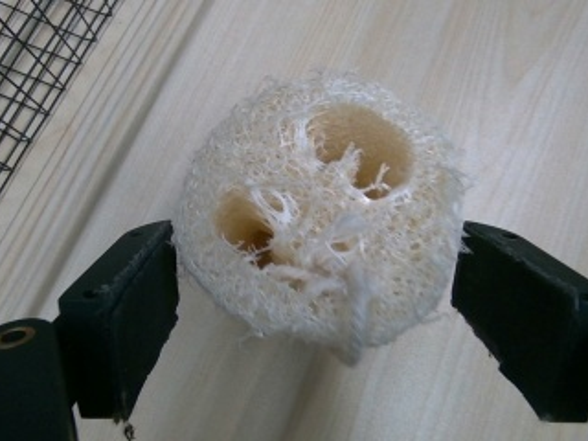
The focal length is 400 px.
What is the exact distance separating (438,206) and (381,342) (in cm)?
2.9

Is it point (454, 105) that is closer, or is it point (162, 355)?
point (162, 355)

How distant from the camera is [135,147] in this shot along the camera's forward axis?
0.165 m

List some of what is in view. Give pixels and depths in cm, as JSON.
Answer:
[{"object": "loofah slice", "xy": [318, 215], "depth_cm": 8.1}]

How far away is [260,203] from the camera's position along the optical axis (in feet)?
0.276

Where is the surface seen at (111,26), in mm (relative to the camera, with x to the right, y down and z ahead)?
(-82, -87, 176)

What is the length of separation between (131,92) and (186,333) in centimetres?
10.5

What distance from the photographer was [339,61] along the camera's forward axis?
0.178m

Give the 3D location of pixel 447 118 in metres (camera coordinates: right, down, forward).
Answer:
(0.066, -0.044, 0.175)

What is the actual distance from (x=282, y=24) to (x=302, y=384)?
154 millimetres

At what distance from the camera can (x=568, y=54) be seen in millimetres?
184

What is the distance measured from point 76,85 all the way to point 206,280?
0.139 m

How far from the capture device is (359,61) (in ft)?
0.585

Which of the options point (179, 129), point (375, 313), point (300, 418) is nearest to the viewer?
point (375, 313)

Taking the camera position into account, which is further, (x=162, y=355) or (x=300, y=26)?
(x=300, y=26)

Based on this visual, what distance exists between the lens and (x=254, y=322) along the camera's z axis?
2.94 inches

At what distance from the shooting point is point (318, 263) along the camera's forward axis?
78 mm

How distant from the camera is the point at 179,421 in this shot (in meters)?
0.145
